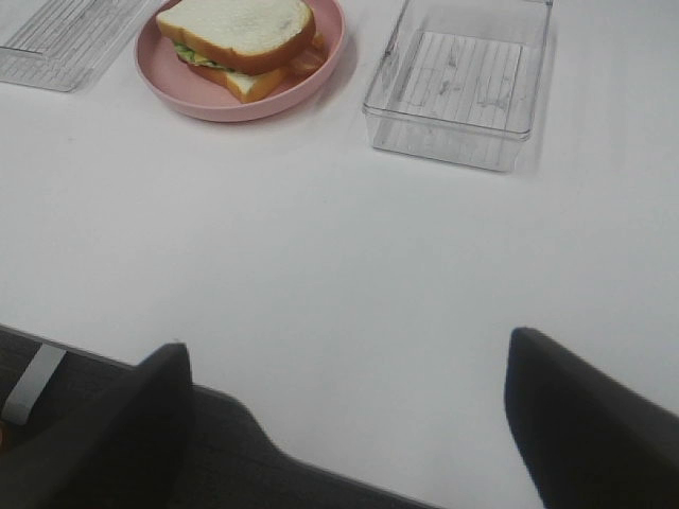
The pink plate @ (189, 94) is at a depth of 50.1 centimetres.
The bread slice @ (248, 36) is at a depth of 47.4 centimetres.
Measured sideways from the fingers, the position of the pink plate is 13.2 centimetres left.
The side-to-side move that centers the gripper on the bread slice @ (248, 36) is 7.2 centimetres left.
